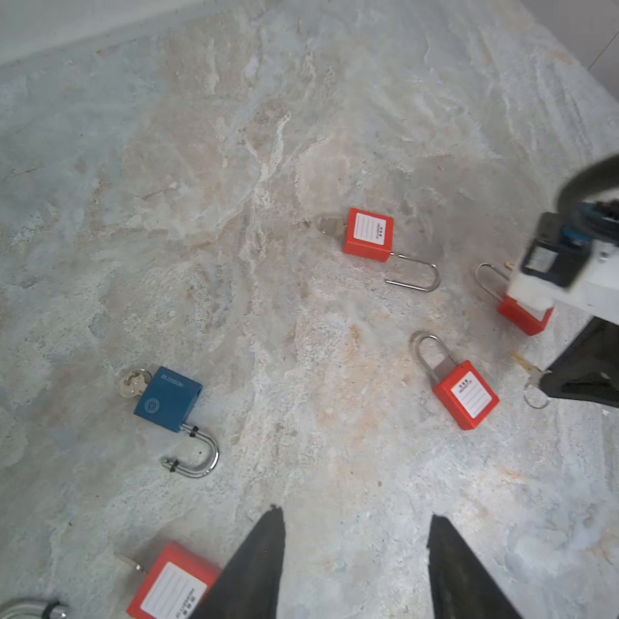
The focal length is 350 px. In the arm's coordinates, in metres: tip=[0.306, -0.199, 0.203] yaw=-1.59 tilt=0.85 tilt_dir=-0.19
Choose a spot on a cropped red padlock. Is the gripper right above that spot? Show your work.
Cropped red padlock: at (466, 394)
Where the gripper would land: (301, 491)
Gap right in the image ≈ 0.140 m
Gap up in the image ≈ 0.072 m
Image right, in the arm's axes = (cos(yaw), sin(yaw)) = (cos(-1.59), sin(-1.59)) = (-0.019, -1.000)
Image up, in the arm's axes = (-sin(yaw), cos(yaw)) = (1.000, -0.019)
Move = gap right × image right + gap up × image up = 0.140 × (-0.019, -1.000) + 0.072 × (1.000, -0.019) = (0.069, -0.141) m
Target = tip + move = (0.306, -0.199) + (0.069, -0.141) = (0.375, -0.340) m
Distance to move = √(0.069² + (-0.141)²) = 0.157 m
Lined up (within 0.02 m)? 0.157 ≥ 0.02, so no
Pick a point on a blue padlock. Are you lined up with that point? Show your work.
Blue padlock: at (170, 394)
Where the gripper would land: (301, 491)
Gap right in the image ≈ -0.104 m
Gap up in the image ≈ 0.066 m
Image right, in the arm's axes = (cos(yaw), sin(yaw)) = (cos(-1.59), sin(-1.59)) = (-0.019, -1.000)
Image up, in the arm's axes = (-sin(yaw), cos(yaw)) = (1.000, -0.019)
Move = gap right × image right + gap up × image up = -0.104 × (-0.019, -1.000) + 0.066 × (1.000, -0.019) = (0.068, 0.103) m
Target = tip + move = (0.306, -0.199) + (0.068, 0.103) = (0.374, -0.096) m
Distance to move = √(0.068² + 0.103²) = 0.123 m
Lined up (within 0.02 m)? 0.123 ≥ 0.02, so no
